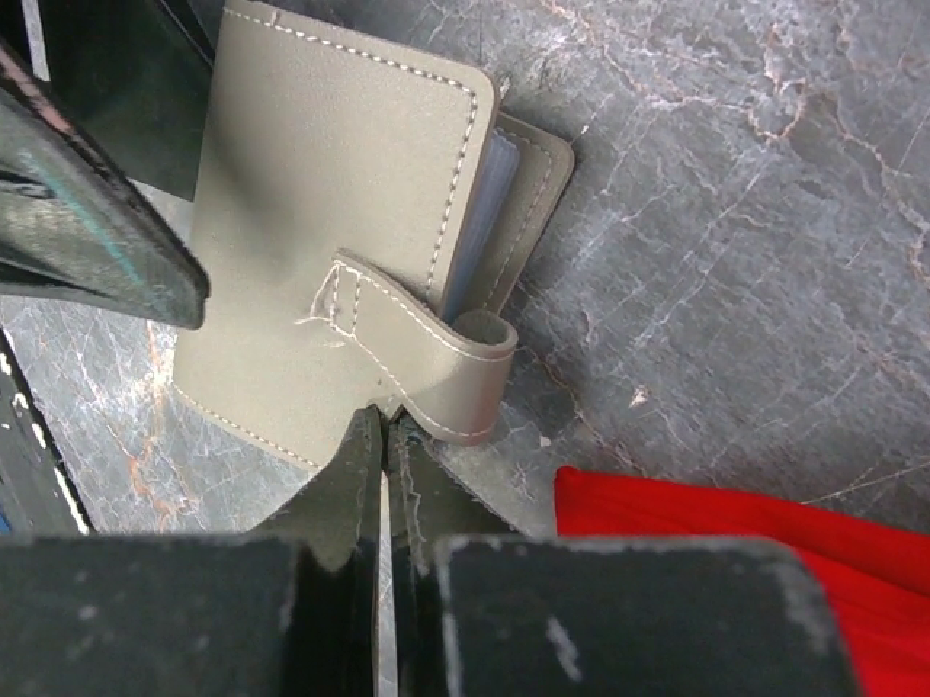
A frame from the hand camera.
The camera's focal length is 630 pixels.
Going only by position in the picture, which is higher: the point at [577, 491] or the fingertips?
In the picture, the fingertips appear higher than the point at [577, 491].
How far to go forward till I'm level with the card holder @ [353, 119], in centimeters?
The card holder @ [353, 119] is 3.1 cm ahead.
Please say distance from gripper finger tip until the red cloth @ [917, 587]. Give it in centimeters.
Close to 10.2 cm.
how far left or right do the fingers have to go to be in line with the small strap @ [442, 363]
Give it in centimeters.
About 1.0 cm right, I think.
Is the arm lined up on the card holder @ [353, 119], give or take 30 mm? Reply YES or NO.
NO.
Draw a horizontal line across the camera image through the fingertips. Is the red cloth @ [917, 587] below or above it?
The red cloth @ [917, 587] appears below the fingertips in the camera image.
